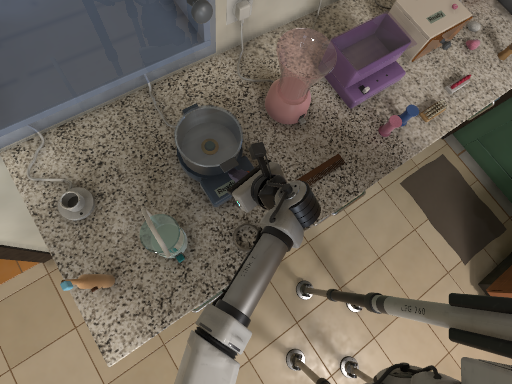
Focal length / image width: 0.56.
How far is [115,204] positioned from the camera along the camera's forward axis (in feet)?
2.344

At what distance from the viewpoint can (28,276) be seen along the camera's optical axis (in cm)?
142.5

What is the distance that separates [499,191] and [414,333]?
43.55 inches

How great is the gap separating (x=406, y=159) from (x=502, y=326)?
1.645ft

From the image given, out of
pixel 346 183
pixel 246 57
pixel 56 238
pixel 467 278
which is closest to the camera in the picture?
pixel 56 238

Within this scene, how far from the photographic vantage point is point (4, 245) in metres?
1.107

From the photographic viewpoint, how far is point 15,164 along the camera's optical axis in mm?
712

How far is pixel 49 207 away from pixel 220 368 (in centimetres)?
58.9

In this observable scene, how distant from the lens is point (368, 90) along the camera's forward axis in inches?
33.37

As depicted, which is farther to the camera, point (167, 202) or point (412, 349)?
point (412, 349)

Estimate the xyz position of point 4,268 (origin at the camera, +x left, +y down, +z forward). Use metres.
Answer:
(1.228, 0.373, 1.422)

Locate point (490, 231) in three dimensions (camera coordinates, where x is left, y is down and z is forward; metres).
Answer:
(-1.454, 0.245, 1.806)

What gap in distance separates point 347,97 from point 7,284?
1725mm

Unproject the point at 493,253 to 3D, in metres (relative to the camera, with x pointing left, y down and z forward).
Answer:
(-1.442, 0.373, 1.768)

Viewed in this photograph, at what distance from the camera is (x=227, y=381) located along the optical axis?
35.4 cm

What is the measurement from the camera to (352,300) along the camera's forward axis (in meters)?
0.976

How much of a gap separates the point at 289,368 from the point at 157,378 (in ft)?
2.086

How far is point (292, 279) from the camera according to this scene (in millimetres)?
1577

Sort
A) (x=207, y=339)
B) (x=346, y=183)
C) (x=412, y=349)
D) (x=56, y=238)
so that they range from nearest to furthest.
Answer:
(x=207, y=339) < (x=56, y=238) < (x=346, y=183) < (x=412, y=349)

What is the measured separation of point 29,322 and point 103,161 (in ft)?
3.793

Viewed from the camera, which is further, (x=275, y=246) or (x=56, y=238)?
(x=56, y=238)

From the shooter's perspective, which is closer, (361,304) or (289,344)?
(361,304)

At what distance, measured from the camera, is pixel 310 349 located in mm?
1489
